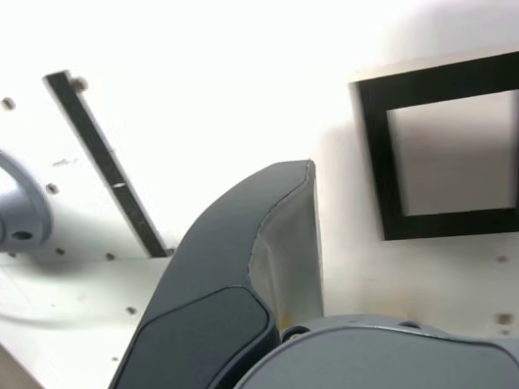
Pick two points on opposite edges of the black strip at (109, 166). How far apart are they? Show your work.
Actual span ≈ 14.8 cm
Edge pixels: (55, 74), (162, 256)
Apparent span = sqrt((162 - 55)^2 + (256 - 74)^2) = 211 px
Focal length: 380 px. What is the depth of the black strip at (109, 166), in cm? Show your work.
Depth = focal length * actual span / apparent span = 380 * 14.8 / 211 = 26.7 cm
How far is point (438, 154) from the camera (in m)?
0.214
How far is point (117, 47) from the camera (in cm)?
21.9
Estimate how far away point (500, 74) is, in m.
0.185
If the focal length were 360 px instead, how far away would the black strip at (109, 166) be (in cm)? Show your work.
Depth = focal length * actual span / apparent span = 360 * 14.8 / 211 = 25.3 cm
